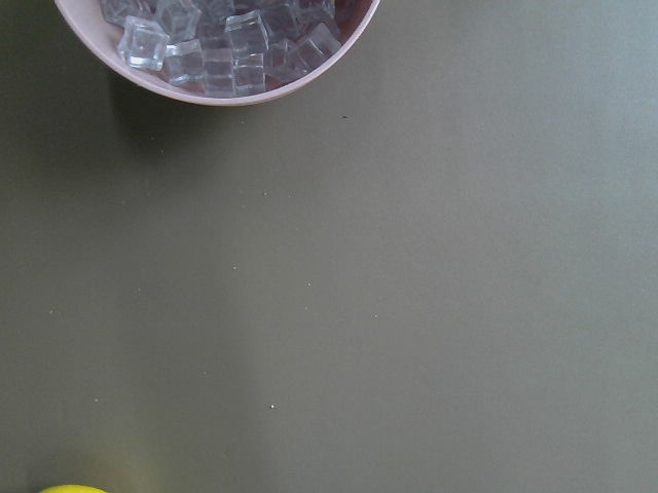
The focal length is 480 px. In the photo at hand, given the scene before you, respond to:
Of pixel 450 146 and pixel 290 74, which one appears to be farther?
pixel 450 146

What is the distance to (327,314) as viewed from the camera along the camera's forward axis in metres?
0.375

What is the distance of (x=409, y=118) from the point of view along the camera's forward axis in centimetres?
36.7

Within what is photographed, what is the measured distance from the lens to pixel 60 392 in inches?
14.57

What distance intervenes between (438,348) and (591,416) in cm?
14.1

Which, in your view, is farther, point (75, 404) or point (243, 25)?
point (75, 404)

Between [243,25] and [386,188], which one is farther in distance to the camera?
[386,188]

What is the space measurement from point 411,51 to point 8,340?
15.01 inches

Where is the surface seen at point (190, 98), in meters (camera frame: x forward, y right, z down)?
(0.267, -0.078, -0.083)

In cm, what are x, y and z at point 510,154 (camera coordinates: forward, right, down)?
(37.2, 14.1, -7.1)

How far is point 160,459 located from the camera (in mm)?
378

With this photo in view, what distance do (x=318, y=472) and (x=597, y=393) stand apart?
0.237m

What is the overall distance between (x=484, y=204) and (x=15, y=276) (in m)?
0.366

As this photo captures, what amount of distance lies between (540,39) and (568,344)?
24.2cm

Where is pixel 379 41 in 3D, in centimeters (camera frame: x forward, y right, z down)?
(36.1, 3.8, -15.5)

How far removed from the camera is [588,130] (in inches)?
14.68

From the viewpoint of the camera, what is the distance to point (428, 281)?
37.6 cm

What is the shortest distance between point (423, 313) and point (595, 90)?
0.221 m

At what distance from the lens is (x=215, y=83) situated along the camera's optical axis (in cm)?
31.1

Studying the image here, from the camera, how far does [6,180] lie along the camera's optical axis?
0.357 m

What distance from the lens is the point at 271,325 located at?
1.226 ft
